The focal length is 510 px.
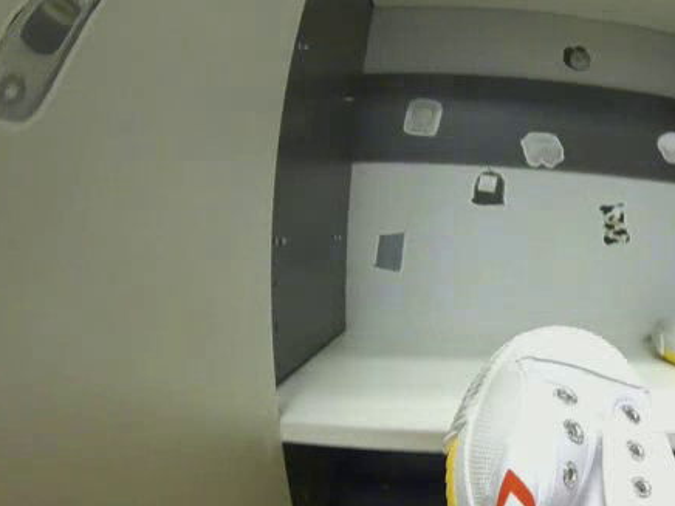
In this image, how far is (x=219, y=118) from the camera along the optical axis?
0.687 ft

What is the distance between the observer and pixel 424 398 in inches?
11.90

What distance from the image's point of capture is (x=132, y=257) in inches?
6.39

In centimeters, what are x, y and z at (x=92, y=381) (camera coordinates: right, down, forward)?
(-8.1, 4.0, 13.9)

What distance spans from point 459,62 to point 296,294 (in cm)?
32.3

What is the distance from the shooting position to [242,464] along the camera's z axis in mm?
226

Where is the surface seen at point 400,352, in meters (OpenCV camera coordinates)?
(0.056, 0.103, 0.444)

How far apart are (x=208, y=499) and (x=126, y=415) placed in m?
0.072

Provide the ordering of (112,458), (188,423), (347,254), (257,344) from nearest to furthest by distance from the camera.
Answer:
(112,458), (188,423), (257,344), (347,254)

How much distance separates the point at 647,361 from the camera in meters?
0.367

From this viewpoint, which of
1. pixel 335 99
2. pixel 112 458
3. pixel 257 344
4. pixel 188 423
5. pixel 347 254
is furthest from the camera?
pixel 347 254

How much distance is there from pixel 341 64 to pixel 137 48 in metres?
0.312

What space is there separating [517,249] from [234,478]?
0.379 m

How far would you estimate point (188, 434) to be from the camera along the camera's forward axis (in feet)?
0.614

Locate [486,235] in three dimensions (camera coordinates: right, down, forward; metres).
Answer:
(0.151, -0.021, 0.488)

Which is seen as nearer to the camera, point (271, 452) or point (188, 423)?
point (188, 423)

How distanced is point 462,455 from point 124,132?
16.4 cm

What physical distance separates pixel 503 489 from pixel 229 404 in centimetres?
14.1

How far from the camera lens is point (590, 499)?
0.410ft

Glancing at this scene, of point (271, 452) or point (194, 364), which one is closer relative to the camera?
point (194, 364)

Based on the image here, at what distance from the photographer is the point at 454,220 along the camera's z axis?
49.5cm

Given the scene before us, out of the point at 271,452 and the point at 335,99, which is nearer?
the point at 271,452

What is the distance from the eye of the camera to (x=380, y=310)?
1.714 feet
